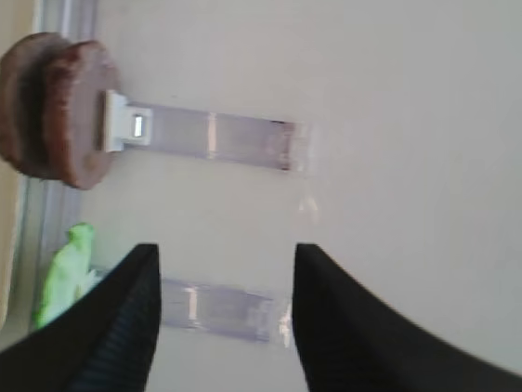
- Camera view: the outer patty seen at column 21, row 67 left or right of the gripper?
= left
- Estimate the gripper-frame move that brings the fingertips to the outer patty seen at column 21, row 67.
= 10.7 cm to the left, then 3.5 cm up, then 14.3 cm forward
